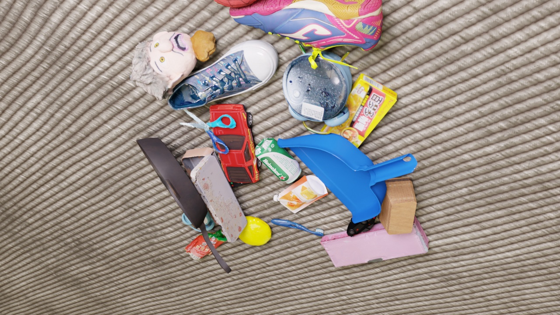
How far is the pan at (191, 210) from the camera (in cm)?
88.2
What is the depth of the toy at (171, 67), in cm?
71.8
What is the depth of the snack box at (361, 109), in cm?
74.1
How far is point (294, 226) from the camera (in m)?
0.97
